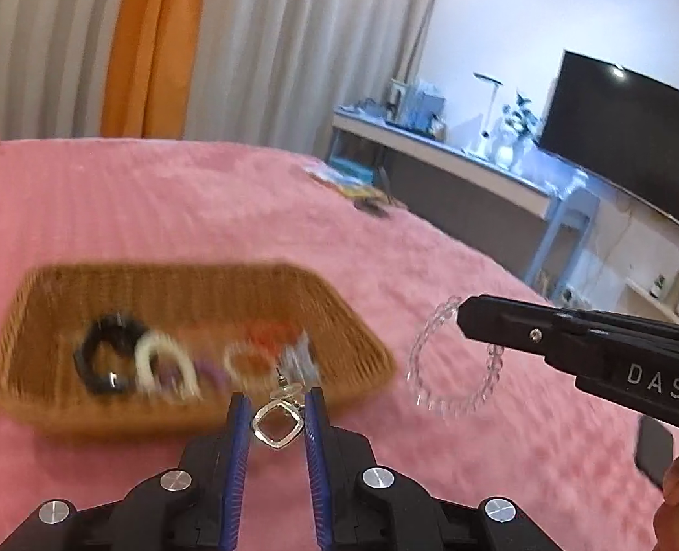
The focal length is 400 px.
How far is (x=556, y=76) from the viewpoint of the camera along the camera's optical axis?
1.594 meters

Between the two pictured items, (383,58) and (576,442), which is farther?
(383,58)

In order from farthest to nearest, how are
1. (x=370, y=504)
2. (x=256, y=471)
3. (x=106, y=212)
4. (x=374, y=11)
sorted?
(x=374, y=11) → (x=106, y=212) → (x=256, y=471) → (x=370, y=504)

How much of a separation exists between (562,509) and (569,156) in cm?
171.2

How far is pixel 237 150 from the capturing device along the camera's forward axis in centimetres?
127.3

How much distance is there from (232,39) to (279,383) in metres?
1.922

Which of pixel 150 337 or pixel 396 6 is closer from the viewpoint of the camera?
pixel 150 337

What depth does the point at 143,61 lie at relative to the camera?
4.847 ft

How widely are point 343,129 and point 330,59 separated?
0.419 m

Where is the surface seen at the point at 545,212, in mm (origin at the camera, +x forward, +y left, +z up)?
(1265, -731, 228)

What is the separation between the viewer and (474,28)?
1.924m

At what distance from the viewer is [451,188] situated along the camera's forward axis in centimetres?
194.0

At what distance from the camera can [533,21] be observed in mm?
1630

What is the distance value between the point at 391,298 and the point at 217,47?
1740mm

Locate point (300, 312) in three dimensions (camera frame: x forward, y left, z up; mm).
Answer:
(401, 39, -37)

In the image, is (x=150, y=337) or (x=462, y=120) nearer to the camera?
(x=150, y=337)

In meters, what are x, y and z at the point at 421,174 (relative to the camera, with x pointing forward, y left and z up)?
(2.127, -0.460, 0.556)

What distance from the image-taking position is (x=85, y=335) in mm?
252

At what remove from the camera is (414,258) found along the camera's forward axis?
0.726m

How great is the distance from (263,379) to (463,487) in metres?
0.188

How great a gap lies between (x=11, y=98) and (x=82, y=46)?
0.397 metres

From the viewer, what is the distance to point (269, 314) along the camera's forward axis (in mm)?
402

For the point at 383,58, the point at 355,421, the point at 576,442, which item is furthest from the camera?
the point at 383,58
